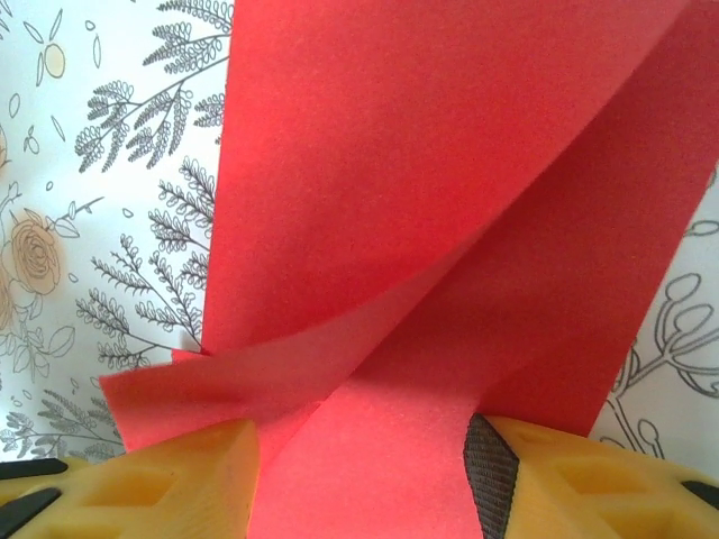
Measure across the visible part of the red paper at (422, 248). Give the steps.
Actual size ≈ 9.4 cm
Endpoints: (220, 174), (636, 326)
Size in the image = √((636 − 220)² + (326 − 174)²) = 443 px
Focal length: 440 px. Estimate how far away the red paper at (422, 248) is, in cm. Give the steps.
Depth = focal length × actual size ÷ size in the image = 440 × 9.4 ÷ 443 = 9.3 cm
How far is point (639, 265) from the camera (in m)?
0.073
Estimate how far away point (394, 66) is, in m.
0.083
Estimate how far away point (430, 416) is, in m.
0.095
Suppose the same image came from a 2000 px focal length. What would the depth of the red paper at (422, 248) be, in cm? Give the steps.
Depth = focal length × actual size ÷ size in the image = 2000 × 9.4 ÷ 443 = 42.4 cm
